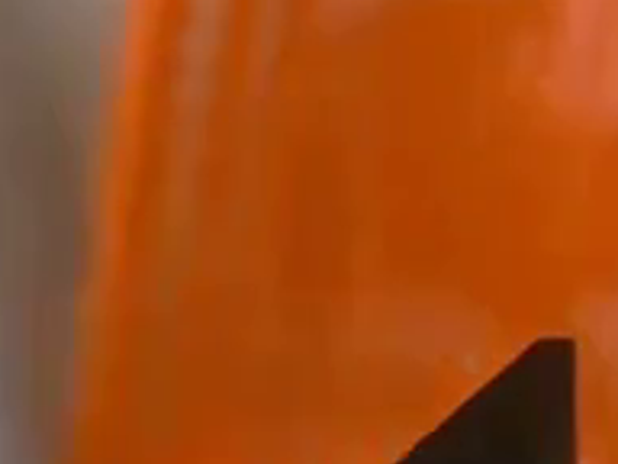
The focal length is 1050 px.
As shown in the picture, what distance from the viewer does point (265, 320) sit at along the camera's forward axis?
0.660 ft

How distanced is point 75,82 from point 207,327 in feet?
0.177

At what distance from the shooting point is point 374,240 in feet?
0.649

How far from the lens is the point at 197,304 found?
19.9 cm

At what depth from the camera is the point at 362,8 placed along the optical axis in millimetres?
192

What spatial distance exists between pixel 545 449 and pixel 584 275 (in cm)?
11.9

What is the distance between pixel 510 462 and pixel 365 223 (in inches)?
4.92

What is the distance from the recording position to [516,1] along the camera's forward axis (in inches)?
7.38

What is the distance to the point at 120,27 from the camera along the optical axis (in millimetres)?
212

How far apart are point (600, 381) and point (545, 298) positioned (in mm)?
19

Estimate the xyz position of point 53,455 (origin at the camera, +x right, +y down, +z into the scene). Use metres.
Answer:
(-0.048, 0.044, 0.225)

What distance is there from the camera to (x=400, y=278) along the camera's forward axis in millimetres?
198

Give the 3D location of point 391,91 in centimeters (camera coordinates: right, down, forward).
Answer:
(1.5, -2.6, 19.3)

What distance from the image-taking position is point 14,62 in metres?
0.216

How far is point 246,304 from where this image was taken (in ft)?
0.658

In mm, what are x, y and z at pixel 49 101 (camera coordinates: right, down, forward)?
(-47, -25, 216)
